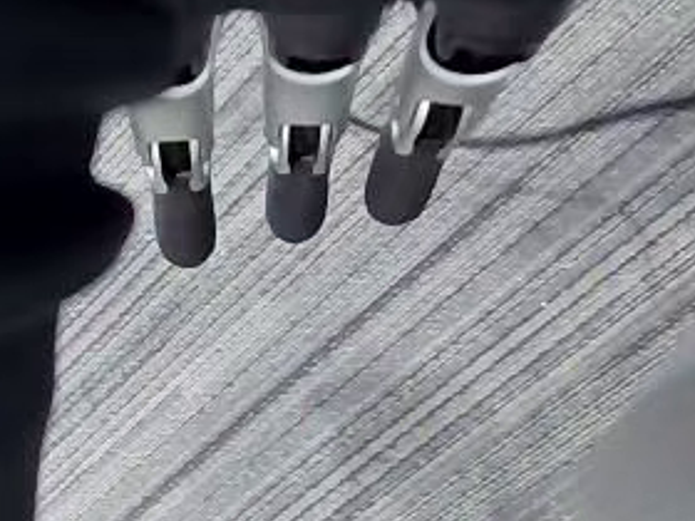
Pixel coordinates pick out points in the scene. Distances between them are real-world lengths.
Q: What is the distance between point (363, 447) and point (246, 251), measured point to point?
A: around 0.173m
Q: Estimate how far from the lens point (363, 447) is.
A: around 0.572m
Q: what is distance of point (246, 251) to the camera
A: around 0.577m
